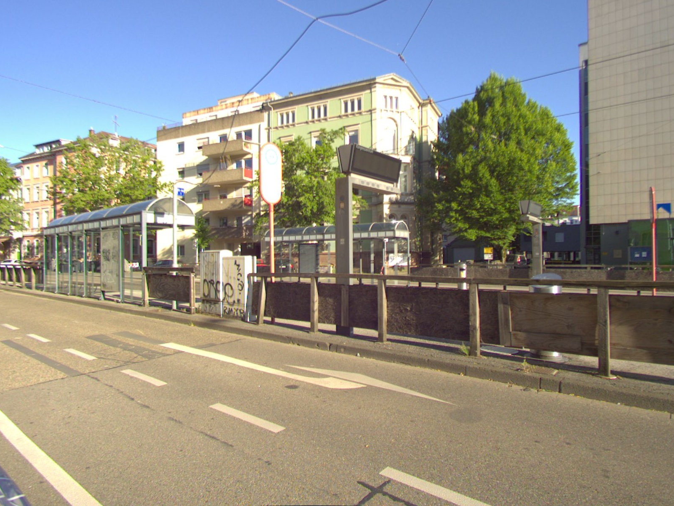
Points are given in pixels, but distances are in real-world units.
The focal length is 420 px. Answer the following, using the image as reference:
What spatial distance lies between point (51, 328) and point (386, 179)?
7.62 m

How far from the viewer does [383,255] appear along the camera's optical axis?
803 inches

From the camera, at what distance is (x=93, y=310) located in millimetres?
11681

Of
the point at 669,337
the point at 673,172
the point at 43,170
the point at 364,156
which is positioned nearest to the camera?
the point at 669,337

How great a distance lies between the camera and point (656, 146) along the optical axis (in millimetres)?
32350

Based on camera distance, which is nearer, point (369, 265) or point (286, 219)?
point (286, 219)

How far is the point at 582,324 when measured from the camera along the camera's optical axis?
193 inches

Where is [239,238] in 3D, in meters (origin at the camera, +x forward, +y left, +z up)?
(39.80, 9.37, 1.30)

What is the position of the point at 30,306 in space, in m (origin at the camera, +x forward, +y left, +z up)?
(12.65, 9.55, -1.64)

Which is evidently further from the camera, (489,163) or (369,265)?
(369,265)

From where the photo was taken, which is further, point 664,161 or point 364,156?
point 664,161

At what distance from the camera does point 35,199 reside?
5738 cm

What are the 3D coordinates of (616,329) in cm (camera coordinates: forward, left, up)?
(467, -299, -80)

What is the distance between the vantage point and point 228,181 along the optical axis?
1594 inches

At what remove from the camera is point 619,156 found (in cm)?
3371

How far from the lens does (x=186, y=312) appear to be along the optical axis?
1016 cm

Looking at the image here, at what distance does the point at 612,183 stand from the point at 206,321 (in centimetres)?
3558

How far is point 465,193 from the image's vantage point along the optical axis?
29308 mm

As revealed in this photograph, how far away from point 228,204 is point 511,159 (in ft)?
82.7

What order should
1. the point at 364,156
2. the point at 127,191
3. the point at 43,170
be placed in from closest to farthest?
the point at 364,156, the point at 127,191, the point at 43,170

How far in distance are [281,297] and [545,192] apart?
29321mm

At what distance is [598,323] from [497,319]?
1.08m

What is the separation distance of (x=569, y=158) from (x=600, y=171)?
4.88m
